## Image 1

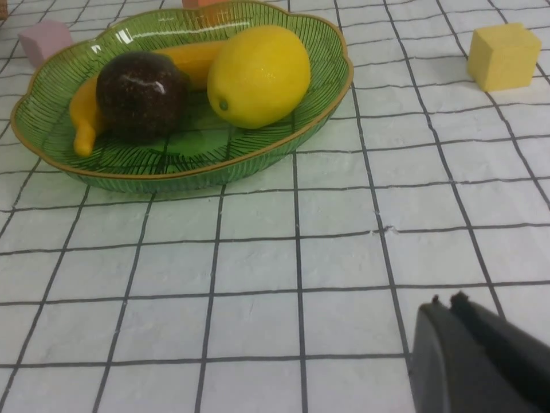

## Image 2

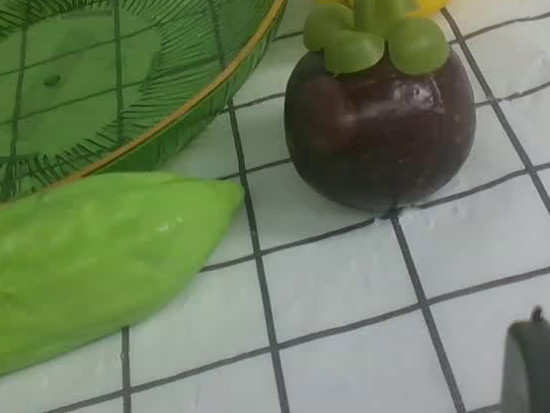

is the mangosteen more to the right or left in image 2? Right
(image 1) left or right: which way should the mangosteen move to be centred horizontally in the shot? Right
